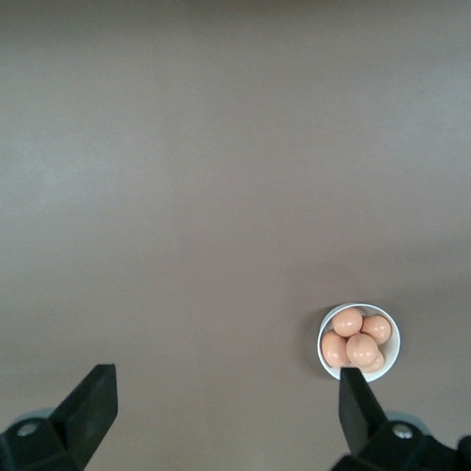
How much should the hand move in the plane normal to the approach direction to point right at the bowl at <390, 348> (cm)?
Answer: right: 20.3 centimetres, then down: 14.1 centimetres
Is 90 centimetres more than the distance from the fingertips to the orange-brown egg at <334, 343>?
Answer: yes
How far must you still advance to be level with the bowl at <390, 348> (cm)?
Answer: ~35.6 centimetres
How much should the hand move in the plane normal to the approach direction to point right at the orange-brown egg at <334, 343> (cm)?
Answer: right: 12.3 centimetres, then down: 13.3 centimetres
